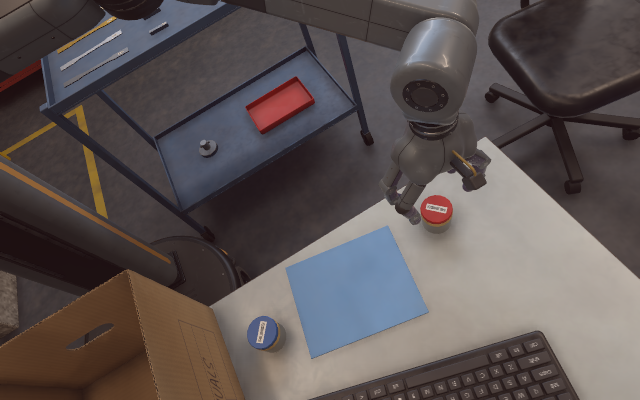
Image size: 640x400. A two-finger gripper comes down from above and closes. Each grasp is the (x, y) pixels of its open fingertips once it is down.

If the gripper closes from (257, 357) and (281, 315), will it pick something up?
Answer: Yes

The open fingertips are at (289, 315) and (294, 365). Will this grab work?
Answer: No

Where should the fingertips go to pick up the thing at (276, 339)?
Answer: [[258, 356], [278, 315]]

